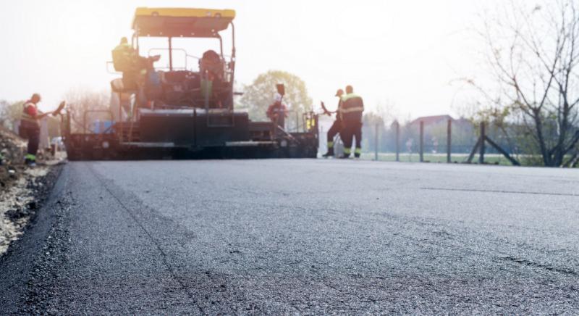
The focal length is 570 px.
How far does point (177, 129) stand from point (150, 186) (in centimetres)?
718

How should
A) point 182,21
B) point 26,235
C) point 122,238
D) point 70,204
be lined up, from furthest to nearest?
point 182,21 → point 70,204 → point 26,235 → point 122,238

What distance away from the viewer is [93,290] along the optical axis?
7.16ft

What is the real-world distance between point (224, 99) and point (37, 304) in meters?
12.1

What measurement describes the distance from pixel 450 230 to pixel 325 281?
132 cm

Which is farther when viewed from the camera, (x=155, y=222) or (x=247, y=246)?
(x=155, y=222)

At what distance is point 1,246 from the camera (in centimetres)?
351

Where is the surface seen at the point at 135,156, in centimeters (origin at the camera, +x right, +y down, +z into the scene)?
(-363, -3, 1357)

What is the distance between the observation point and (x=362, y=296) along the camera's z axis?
2043mm

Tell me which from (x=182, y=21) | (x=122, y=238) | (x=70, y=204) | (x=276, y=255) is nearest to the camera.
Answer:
(x=276, y=255)

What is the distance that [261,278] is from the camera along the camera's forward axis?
7.58ft

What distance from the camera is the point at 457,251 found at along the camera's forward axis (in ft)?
9.03

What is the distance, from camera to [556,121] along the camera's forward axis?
14086mm

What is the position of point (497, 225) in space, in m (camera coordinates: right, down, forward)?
(1.27, 0.41, 3.50)

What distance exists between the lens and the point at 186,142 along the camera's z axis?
43.8 feet

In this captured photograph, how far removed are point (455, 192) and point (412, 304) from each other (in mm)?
3559

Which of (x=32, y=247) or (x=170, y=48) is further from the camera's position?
(x=170, y=48)

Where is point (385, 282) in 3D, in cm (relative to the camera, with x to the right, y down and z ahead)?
(37, 48, 223)

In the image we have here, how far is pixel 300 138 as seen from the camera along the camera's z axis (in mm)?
15828

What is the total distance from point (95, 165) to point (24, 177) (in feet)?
5.42

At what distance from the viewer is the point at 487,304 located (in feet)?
6.35

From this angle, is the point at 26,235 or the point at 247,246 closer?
the point at 247,246

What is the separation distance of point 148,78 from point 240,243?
10.7 metres
